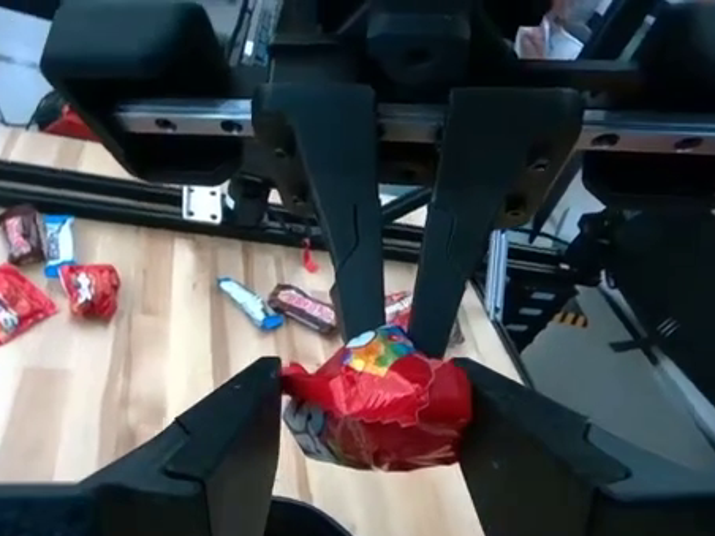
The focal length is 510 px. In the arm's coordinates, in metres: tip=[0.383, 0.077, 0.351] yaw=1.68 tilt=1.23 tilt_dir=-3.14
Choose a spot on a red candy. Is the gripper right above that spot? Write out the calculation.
Red candy: pixel (382, 407)
Spot straight below the gripper: (366, 378)
Gap right in the picture: about 0.000 m
Gap up in the picture: about -0.012 m
Picture right, in the arm's axes = (cos(yaw), sin(yaw)) = (cos(1.68), sin(1.68)) = (-0.109, 0.994)
Picture up, in the arm's axes = (-sin(yaw), cos(yaw)) = (-0.994, -0.109)
Move = gap right * picture right + gap up * picture up = 0.000 * (-0.109, 0.994) + (-0.012) * (-0.994, -0.109) = (0.012, 0.001) m
Target = tip + move = (0.383, 0.077) + (0.012, 0.001) = (0.395, 0.078) m
Length of the move = sqrt(0.012^2 + 0.001^2) = 0.012 m
Lined up (within 0.02 m)? 0.012 < 0.02, so yes
